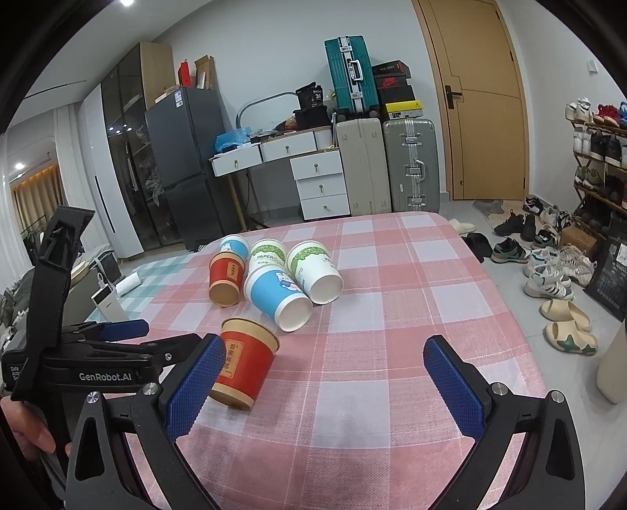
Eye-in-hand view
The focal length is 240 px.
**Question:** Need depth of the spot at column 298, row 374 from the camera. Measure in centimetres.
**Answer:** Looks like 25 cm.

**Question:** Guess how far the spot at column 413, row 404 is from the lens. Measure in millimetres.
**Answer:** Depth: 194 mm.

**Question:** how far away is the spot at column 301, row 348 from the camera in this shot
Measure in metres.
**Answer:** Approximately 0.29 m.

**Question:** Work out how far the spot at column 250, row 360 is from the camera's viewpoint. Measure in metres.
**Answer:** About 0.22 m from the camera.

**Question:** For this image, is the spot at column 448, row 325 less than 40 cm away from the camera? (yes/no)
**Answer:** Yes

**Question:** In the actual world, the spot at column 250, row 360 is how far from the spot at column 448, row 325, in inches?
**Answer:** Somewhere around 9 in.

